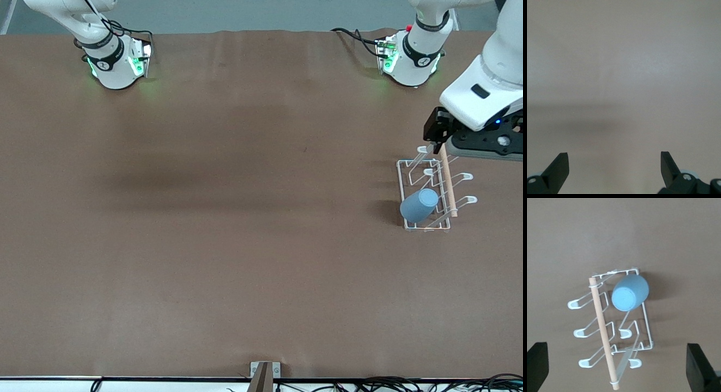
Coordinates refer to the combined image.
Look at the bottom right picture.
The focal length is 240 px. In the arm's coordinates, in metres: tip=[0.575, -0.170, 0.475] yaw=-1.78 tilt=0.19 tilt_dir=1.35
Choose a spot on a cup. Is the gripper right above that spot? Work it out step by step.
Cup: pixel (630, 292)
Spot straight below the gripper: (662, 276)
Offset right in the image ≈ -0.056 m
Offset up in the image ≈ -0.015 m
Image right, in the arm's axes = (cos(yaw), sin(yaw)) = (cos(-1.78), sin(-1.78)) = (-0.208, -0.978)
Image up, in the arm's axes = (-sin(yaw), cos(yaw)) = (0.978, -0.208)
Move = offset right × image right + offset up × image up = -0.056 × (-0.208, -0.978) + (-0.015) × (0.978, -0.208) = (-0.003, 0.058) m
New position = tip + move = (0.575, -0.170) + (-0.003, 0.058) = (0.572, -0.112) m
Length of the move = √((-0.003)² + 0.058²) = 0.058 m
Lined up (within 0.02 m)? 0.058 ≥ 0.02, so no
